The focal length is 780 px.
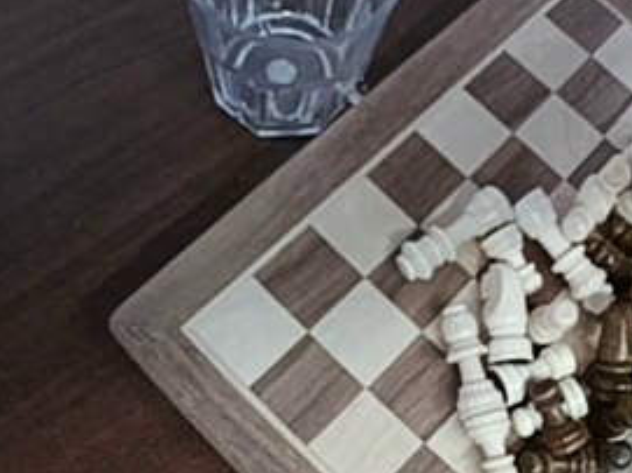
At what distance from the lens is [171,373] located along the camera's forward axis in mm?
282

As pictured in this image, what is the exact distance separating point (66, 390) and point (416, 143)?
17.4 cm

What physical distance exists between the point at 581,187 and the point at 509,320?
67 millimetres

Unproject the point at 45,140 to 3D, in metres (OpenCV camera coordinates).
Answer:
(-0.121, -0.040, 0.336)

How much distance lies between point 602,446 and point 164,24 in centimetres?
26.7

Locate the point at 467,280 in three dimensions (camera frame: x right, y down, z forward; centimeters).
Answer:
(5.9, 1.8, 30.2)

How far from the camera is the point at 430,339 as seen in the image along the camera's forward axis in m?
0.293

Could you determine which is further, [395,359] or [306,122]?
[306,122]

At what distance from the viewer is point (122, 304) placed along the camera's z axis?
29.0 cm

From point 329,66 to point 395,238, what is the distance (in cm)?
7.3

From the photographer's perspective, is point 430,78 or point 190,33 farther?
point 190,33

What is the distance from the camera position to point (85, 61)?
350mm

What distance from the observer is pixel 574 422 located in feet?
0.884

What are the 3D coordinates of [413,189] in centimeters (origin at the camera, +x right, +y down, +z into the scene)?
(3.9, -1.9, 31.4)

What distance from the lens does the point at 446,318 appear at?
28.7 cm

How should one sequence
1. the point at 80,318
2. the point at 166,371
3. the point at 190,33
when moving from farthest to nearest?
the point at 190,33, the point at 80,318, the point at 166,371

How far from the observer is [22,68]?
34.6cm

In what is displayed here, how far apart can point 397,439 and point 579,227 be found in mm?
106

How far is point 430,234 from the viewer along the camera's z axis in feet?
0.970

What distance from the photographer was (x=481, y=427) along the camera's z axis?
0.889 ft

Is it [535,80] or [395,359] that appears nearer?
[395,359]

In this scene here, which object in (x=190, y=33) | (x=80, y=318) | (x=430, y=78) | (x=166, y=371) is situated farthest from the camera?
(x=190, y=33)

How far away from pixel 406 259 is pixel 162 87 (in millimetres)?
140
